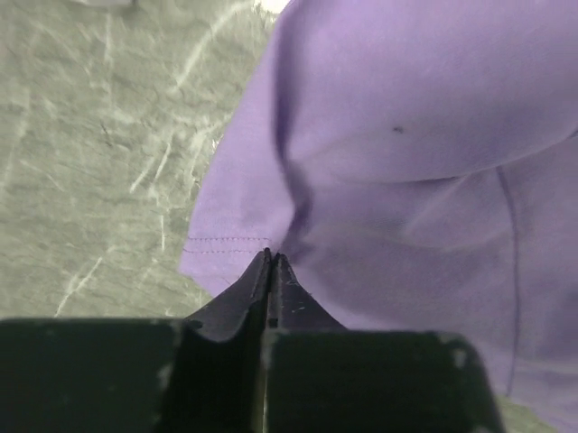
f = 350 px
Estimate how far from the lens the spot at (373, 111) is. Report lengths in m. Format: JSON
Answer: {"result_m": 0.125}
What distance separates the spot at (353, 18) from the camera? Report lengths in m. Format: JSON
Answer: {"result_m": 0.116}
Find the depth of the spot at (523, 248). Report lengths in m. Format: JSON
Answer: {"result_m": 0.131}
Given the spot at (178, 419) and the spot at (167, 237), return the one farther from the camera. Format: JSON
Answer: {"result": "spot at (167, 237)"}
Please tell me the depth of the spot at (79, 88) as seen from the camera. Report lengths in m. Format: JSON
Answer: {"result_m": 0.163}
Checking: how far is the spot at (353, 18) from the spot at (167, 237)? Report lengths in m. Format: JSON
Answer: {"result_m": 0.130}
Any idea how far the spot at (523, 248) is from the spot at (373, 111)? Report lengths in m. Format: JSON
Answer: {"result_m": 0.076}
